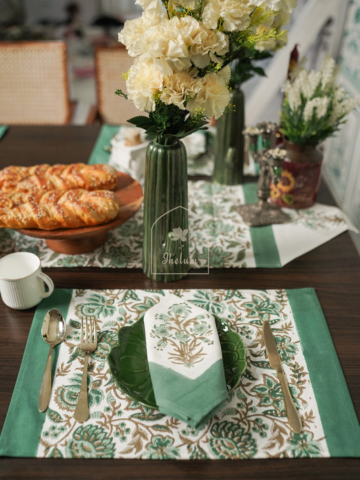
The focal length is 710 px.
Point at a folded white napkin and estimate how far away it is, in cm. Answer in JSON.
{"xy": [184, 360], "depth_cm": 106.9}
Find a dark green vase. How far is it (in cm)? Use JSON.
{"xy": [165, 213], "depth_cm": 123.6}
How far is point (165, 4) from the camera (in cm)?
109.5
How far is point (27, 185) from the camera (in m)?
1.389
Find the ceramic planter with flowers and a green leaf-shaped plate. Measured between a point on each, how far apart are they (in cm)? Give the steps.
Ceramic planter with flowers: at (309, 131), depth: about 140.7 cm
Green leaf-shaped plate: at (138, 365), depth: about 109.3 cm
Offset across the image: about 51.9 cm
Depth offset = 140.7 - 109.3 = 31.4 cm
Distance = sqrt(offset across the image^2 + depth offset^2) = sqrt(51.9^2 + 31.4^2) = 60.7 cm
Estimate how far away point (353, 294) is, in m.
1.268
